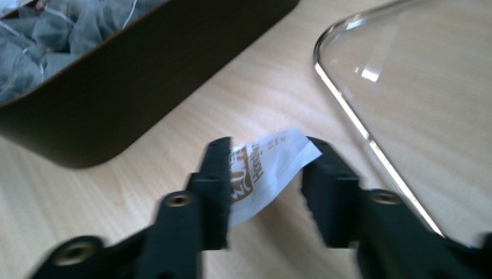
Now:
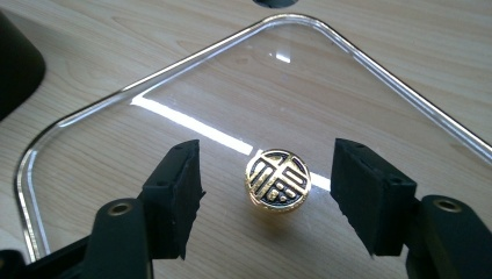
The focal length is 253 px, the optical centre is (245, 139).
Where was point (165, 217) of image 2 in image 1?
on the gripper
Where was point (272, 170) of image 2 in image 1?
out of view
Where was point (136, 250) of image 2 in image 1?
on the gripper
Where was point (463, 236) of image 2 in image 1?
on the gripper
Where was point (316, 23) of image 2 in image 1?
out of view
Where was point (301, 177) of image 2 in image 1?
out of view
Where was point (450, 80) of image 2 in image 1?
out of view
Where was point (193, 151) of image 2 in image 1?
on the gripper
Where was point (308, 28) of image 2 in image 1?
out of view
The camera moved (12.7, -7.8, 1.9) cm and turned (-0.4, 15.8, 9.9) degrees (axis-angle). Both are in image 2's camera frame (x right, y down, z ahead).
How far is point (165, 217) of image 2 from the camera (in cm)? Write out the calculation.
In image 1: it moves with the camera, so can't triangulate
Depth ~ 6.8 cm
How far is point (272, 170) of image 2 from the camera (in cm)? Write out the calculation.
In image 1: out of view, so can't triangulate
Depth ~ 12.7 cm
